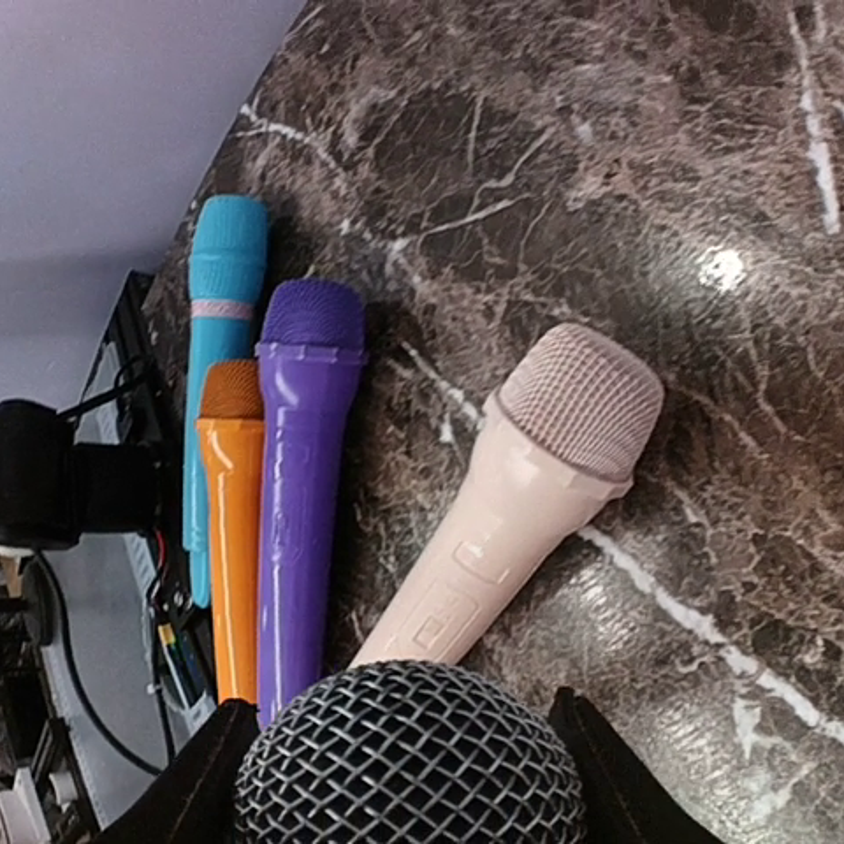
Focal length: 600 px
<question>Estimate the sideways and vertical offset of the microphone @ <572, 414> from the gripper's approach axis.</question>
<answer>Right: 0.044 m; up: 0.024 m</answer>
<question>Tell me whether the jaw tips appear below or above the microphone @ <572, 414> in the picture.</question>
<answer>Below</answer>
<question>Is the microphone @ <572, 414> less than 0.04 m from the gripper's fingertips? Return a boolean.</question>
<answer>False</answer>
